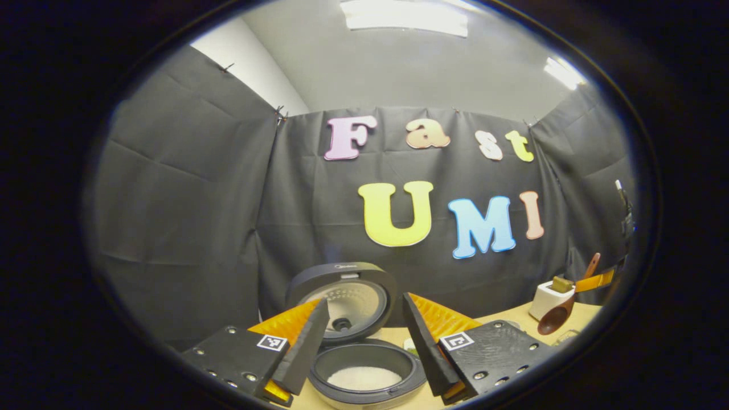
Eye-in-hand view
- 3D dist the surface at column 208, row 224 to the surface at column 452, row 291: 118.1cm
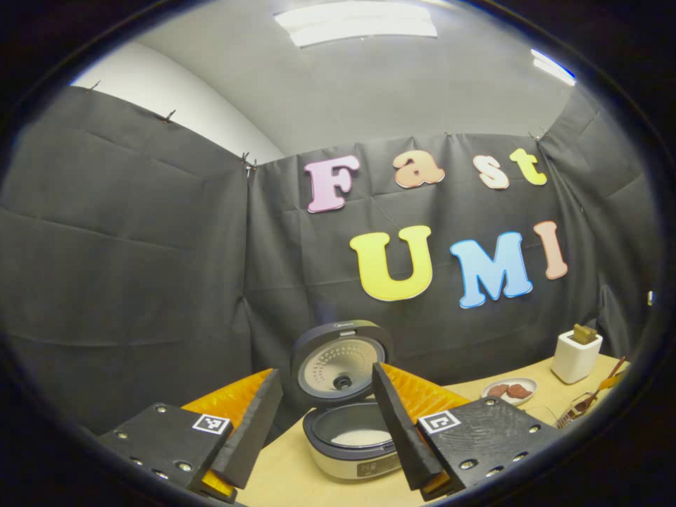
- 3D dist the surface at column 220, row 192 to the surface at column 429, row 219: 111.8cm
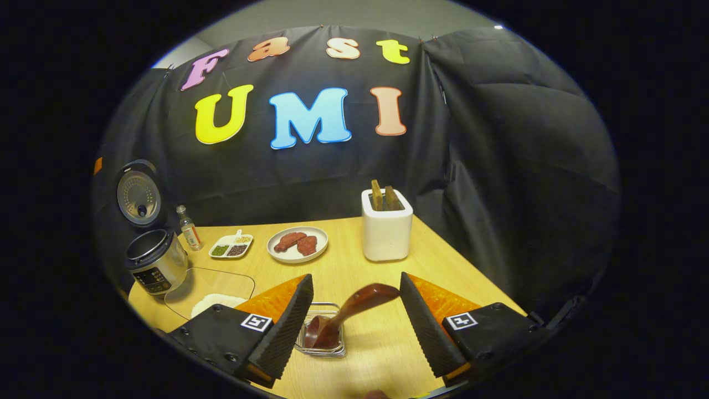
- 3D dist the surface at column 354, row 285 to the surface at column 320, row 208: 58.8cm
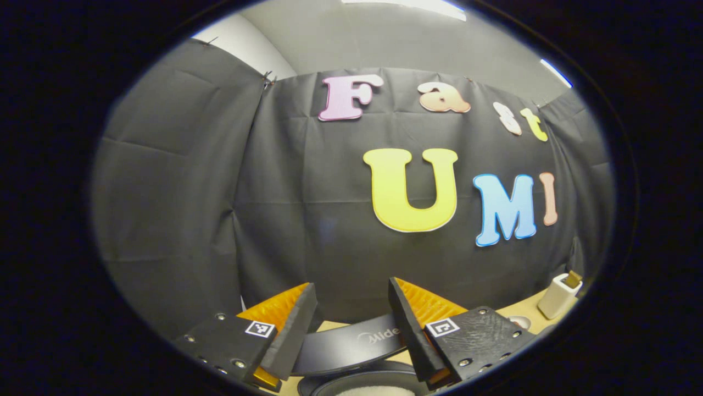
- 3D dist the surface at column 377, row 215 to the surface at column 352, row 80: 84.8cm
